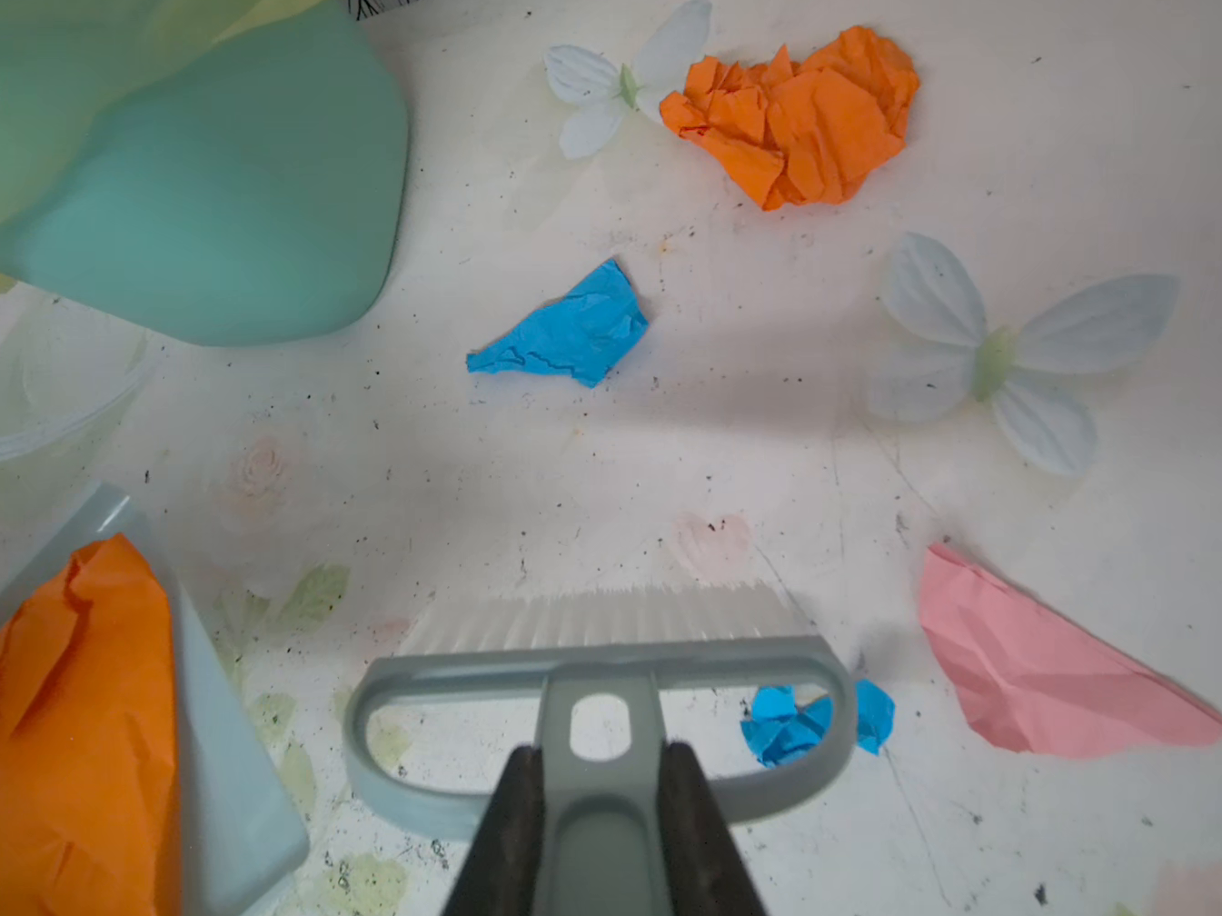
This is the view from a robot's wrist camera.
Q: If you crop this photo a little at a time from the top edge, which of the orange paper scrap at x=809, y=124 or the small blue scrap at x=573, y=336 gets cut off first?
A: The orange paper scrap.
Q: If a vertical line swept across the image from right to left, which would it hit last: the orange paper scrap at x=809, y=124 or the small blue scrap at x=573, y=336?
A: The small blue scrap.
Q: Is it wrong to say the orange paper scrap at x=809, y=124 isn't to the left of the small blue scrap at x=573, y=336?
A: No.
